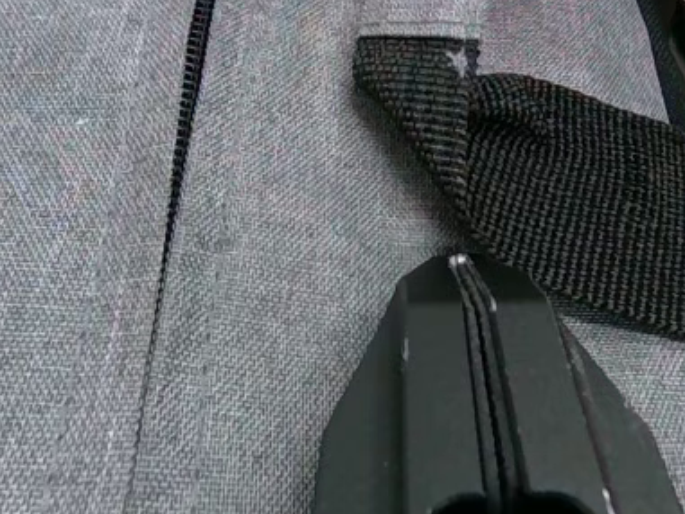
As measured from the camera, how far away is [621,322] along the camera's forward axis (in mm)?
100

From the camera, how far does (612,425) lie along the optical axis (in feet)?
0.214

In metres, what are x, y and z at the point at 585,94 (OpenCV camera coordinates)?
(0.040, -0.027, 0.114)

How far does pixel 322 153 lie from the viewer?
0.335 feet

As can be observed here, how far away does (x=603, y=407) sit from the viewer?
0.218 ft

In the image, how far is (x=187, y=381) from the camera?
8.4 cm

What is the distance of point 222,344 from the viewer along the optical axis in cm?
8.7

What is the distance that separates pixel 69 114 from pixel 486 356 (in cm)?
6.4

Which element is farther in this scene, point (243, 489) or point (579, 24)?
point (579, 24)

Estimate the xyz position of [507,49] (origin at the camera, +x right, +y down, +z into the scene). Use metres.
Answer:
(0.027, -0.034, 0.114)

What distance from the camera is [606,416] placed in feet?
0.216

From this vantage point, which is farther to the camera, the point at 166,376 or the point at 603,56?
the point at 603,56

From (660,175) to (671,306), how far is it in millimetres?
21

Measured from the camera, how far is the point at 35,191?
91 millimetres

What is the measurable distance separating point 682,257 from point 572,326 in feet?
0.069

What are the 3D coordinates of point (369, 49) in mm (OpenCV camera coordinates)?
(4, -31, 105)

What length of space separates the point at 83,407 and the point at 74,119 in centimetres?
3.9

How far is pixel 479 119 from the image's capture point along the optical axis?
102 millimetres

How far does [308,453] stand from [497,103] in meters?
0.056

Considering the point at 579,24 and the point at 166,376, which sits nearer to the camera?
the point at 166,376
